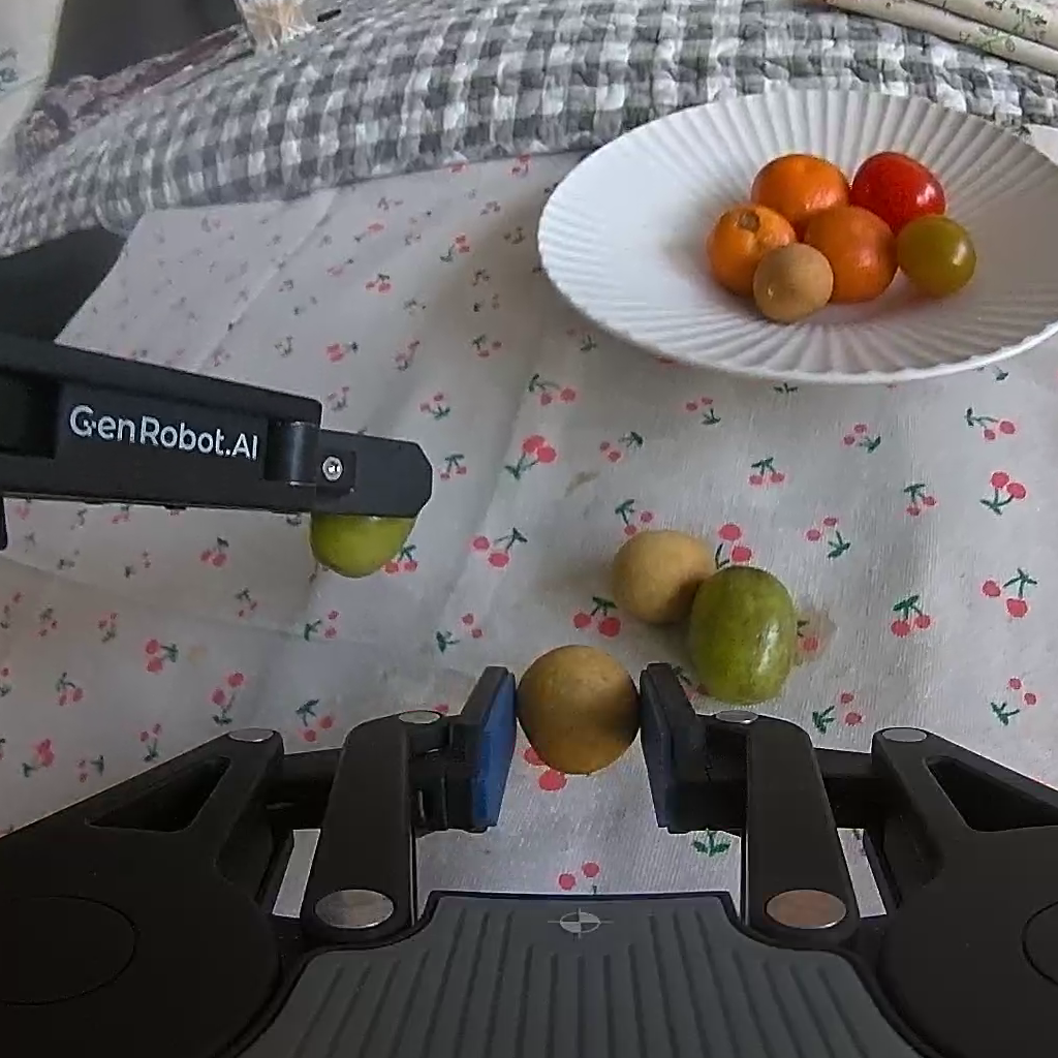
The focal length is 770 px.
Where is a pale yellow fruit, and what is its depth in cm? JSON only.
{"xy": [661, 576], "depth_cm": 20.3}
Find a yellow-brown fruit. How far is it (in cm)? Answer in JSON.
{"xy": [579, 710], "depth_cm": 12.7}
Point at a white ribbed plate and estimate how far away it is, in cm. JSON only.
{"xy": [644, 240], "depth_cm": 30.2}
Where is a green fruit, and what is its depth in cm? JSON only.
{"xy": [742, 634], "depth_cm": 18.3}
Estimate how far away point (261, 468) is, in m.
0.11
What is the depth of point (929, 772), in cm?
7.7
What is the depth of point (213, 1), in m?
0.89
